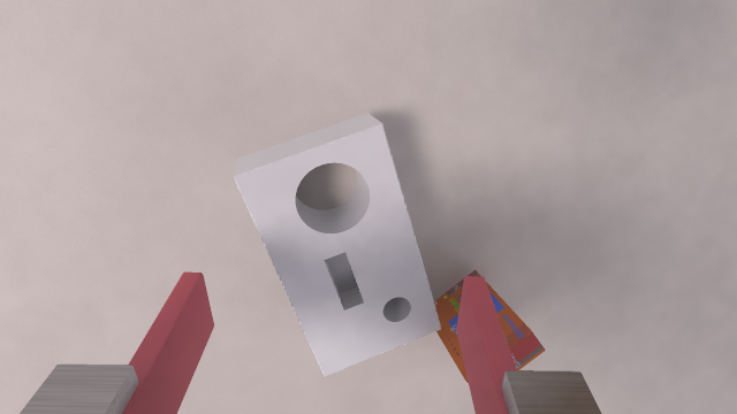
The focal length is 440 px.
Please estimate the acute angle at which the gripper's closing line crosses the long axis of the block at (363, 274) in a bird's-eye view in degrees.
72°
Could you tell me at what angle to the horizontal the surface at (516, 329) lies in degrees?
90°
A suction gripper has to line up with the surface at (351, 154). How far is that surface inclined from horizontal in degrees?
0°
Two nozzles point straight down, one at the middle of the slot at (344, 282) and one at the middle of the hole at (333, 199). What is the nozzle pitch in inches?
1.4 inches
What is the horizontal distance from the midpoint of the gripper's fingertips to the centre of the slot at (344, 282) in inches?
0.6 inches
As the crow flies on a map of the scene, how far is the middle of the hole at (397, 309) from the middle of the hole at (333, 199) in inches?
2.2 inches
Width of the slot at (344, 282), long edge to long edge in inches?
0.3 inches
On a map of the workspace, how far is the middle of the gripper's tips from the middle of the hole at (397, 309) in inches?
1.6 inches
